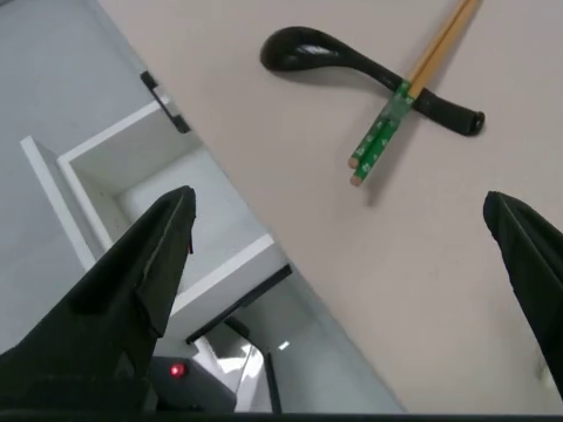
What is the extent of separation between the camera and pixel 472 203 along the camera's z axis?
0.260 m

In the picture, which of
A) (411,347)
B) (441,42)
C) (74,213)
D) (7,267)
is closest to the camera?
(411,347)

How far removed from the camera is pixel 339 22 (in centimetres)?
33.4

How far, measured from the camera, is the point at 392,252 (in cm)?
24.8

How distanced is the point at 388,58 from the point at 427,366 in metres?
0.244

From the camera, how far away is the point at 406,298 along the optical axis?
235 millimetres

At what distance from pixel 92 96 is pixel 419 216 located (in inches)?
52.10

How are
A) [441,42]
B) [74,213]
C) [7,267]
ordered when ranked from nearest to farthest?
[441,42] < [74,213] < [7,267]

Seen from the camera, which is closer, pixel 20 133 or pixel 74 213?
pixel 74 213

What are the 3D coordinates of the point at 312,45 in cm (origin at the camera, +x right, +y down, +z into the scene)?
(2.3, -12.2, 27.7)

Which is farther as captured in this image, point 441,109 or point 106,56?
point 106,56

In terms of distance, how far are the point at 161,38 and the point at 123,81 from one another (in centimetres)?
109.8

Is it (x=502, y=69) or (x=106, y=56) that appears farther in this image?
(x=106, y=56)

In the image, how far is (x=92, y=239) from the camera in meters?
0.563

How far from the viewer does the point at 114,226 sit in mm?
638

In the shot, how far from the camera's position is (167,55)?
1.066 feet

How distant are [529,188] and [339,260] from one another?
15.2 cm

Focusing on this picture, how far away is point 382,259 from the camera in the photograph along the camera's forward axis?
0.246 meters

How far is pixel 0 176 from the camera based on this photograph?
1.267 meters

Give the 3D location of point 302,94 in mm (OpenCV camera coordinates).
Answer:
(17, -93, 303)

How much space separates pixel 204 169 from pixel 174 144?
0.080 m

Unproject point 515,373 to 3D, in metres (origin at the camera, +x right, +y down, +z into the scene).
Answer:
(0.139, 0.096, 0.214)
